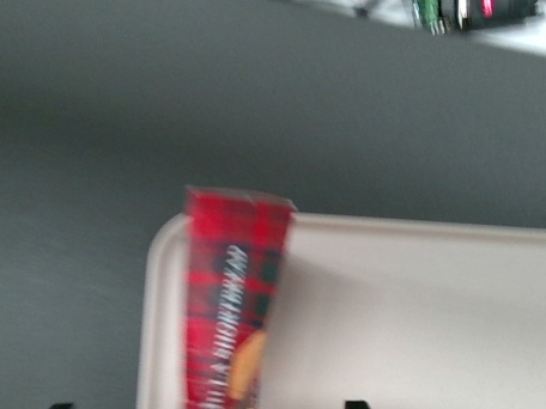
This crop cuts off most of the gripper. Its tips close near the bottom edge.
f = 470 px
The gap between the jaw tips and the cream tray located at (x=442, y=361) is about 7 in.
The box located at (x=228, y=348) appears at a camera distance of 8 in.
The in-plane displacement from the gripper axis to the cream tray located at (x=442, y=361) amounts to 5 in to the right and 1 in down.
